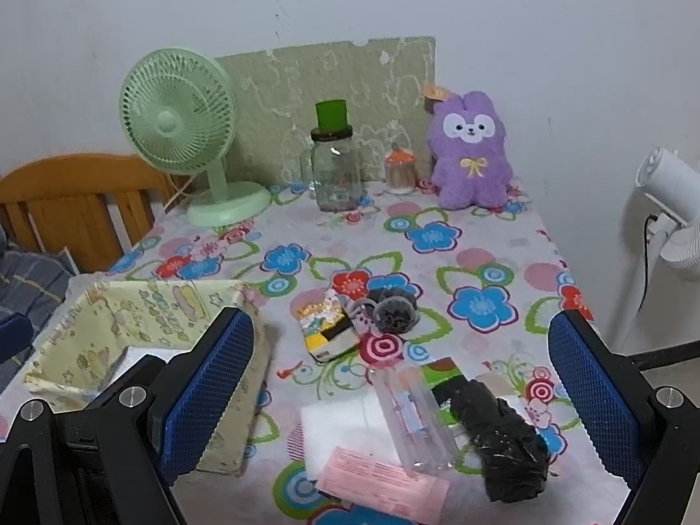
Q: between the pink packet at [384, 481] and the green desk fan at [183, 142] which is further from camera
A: The green desk fan.
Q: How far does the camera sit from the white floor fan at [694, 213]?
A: 614 mm.
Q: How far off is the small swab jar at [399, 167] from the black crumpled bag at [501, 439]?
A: 535 mm.
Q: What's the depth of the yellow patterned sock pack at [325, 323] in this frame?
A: 394 mm.
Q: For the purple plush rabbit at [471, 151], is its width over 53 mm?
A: Yes.
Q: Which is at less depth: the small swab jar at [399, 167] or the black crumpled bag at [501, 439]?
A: The black crumpled bag.
